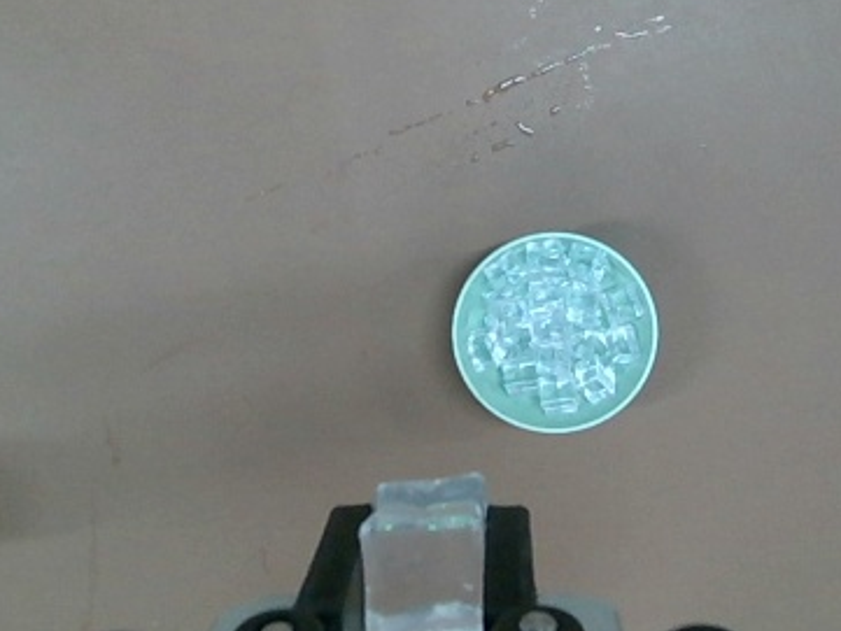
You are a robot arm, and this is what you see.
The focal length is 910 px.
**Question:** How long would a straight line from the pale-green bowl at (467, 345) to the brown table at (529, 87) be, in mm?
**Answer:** 182 millimeters.

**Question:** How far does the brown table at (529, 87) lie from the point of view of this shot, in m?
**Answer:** 0.624 meters.

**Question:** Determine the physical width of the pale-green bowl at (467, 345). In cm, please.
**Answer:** 13.5 centimeters.

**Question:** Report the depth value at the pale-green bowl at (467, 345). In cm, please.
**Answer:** 60.0 centimeters.

